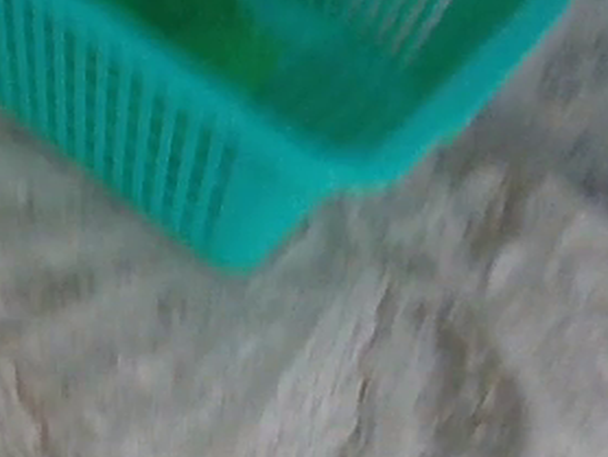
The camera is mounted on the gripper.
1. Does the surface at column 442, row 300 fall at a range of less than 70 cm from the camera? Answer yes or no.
Yes
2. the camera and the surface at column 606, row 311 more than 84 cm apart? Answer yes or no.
No
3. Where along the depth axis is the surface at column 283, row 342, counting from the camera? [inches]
I'd say 14.1 in.
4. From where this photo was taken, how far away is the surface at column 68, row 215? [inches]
Somewhere near 14.3 in.
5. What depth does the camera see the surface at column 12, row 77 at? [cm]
Close to 35.7 cm.
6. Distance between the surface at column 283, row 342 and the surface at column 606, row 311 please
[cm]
Best guess: 17.8 cm.
